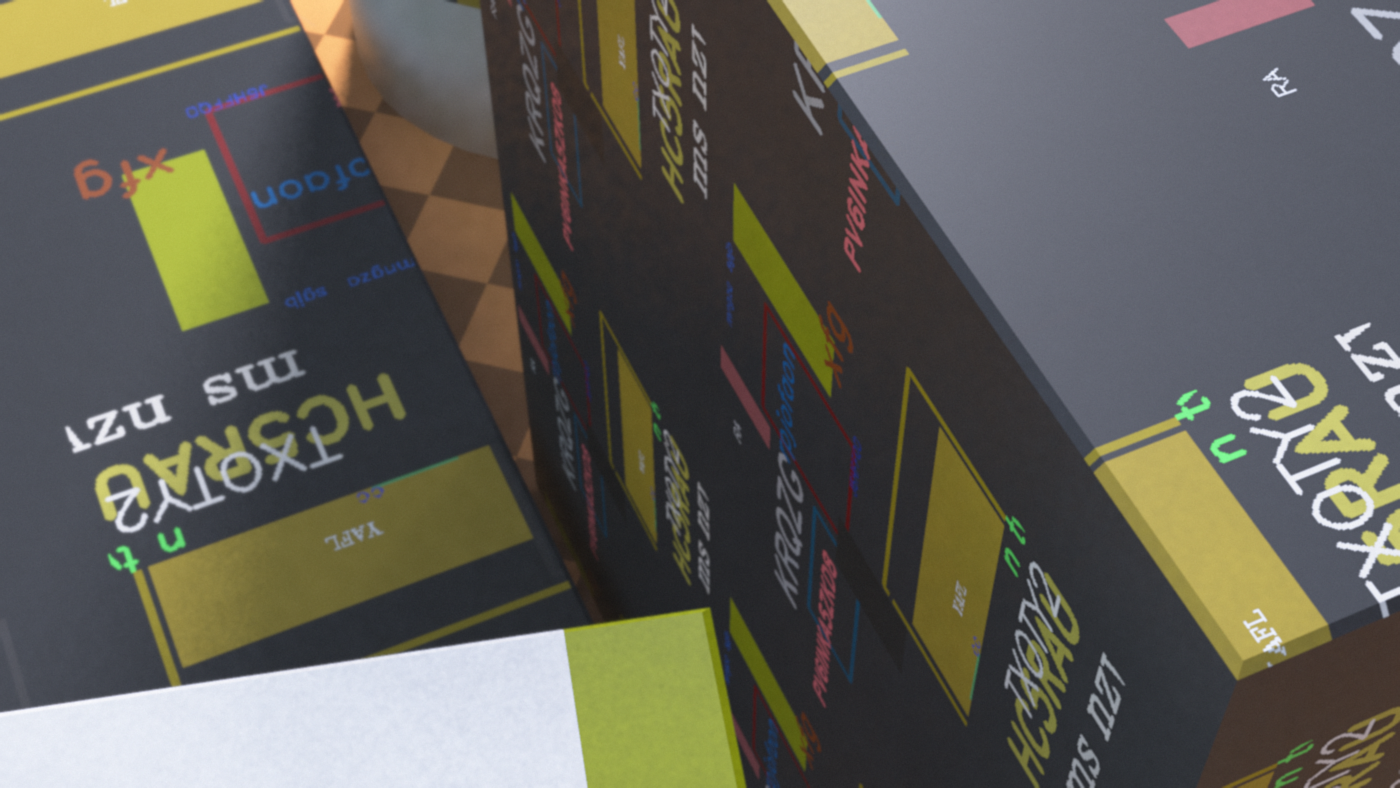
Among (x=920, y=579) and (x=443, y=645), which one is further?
(x=443, y=645)

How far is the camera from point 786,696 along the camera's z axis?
0.262m

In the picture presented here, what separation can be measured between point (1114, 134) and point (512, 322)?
241 millimetres

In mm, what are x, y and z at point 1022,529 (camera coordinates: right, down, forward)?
(26, 11, 171)

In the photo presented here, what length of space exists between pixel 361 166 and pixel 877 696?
201 mm

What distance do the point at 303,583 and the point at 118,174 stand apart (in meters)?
0.099

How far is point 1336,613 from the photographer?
14.6 cm

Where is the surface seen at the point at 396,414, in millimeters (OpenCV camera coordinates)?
(-51, 3, 359)

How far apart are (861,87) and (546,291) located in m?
0.143

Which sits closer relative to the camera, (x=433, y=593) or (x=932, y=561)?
(x=932, y=561)

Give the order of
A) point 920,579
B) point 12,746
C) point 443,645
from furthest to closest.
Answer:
point 443,645
point 920,579
point 12,746

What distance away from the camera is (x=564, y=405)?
332 millimetres

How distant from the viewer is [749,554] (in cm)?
25.5

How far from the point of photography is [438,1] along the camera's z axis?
15.78 inches

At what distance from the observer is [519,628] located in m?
0.334

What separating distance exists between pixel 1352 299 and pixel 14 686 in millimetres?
232

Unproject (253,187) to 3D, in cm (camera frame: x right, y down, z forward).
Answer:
(-8.1, -3.8, 39.1)

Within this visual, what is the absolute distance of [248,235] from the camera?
384 mm

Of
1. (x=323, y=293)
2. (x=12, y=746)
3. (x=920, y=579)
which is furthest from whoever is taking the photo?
(x=323, y=293)

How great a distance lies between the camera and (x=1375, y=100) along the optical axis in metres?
0.176

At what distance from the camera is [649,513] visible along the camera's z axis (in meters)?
0.300

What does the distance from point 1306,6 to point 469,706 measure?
0.301 ft
